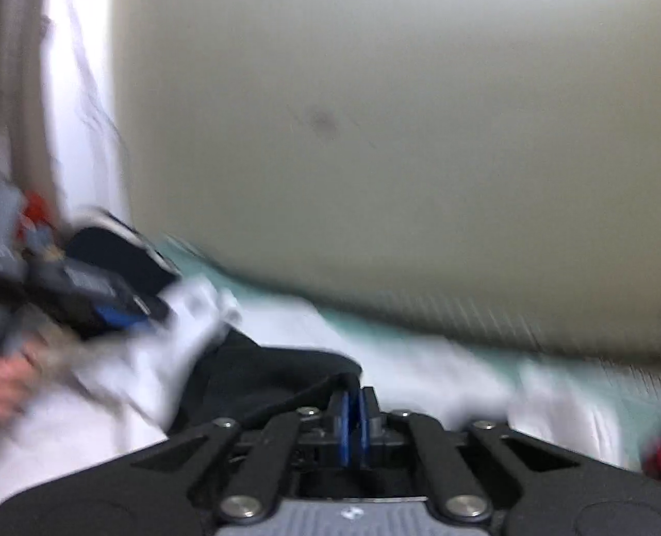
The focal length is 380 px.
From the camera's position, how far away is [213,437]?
0.077 metres

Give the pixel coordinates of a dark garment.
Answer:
(266, 372)

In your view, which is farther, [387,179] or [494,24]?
[387,179]

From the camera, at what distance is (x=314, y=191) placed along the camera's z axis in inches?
16.41

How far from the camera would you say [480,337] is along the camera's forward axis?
0.309 m

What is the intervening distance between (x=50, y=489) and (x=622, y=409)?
30.0cm

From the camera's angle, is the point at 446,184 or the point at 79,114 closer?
the point at 446,184

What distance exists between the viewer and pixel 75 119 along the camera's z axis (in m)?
0.572

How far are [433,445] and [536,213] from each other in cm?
27.7

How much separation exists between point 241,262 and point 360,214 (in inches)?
8.43

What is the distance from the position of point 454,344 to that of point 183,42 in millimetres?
522

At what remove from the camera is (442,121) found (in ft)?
1.007

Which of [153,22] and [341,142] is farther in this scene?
[153,22]

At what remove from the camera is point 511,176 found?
0.290 metres

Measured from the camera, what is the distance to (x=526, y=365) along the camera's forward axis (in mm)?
262

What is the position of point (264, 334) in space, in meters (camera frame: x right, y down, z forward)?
(-0.058, 0.058, 0.326)

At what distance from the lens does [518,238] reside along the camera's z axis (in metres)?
0.306

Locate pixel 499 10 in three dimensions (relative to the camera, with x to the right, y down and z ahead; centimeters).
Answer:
(12.9, -21.1, 23.3)
